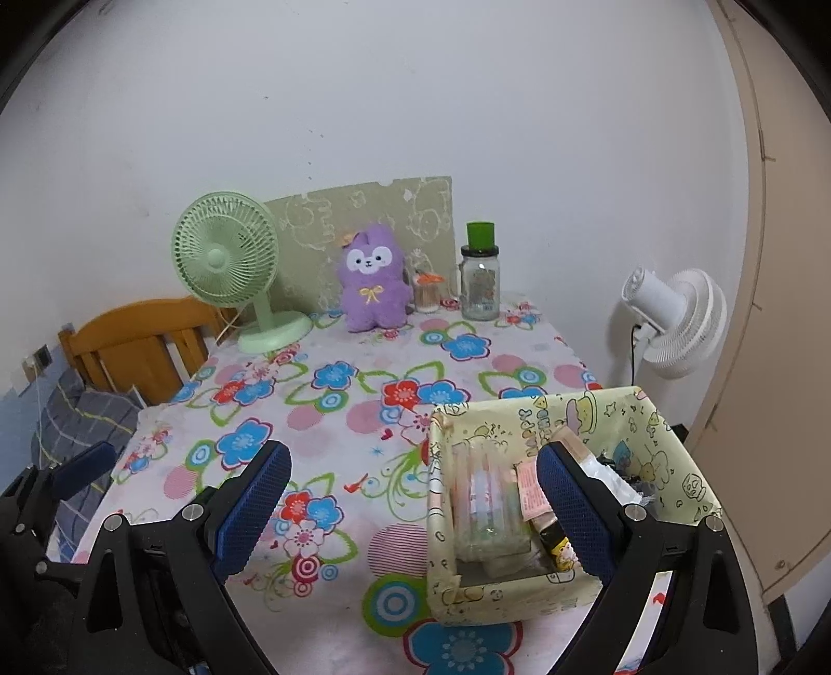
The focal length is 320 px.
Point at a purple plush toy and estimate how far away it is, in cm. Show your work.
Position in the image: (376, 296)
Edges: (340, 280), (402, 274)
Apparent size = √((402 - 340)² + (280 - 274)²) = 62 px
Real size ≈ 12.5 cm
Distance = focal length · real size / apparent size = 320 · 12.5 / 62 = 64.5 cm
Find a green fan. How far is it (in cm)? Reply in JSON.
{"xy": [226, 252], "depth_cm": 44.6}
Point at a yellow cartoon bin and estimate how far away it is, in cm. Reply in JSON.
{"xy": [618, 425], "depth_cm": 25.7}
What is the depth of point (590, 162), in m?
0.572
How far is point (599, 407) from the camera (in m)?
0.247
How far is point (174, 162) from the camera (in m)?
0.525
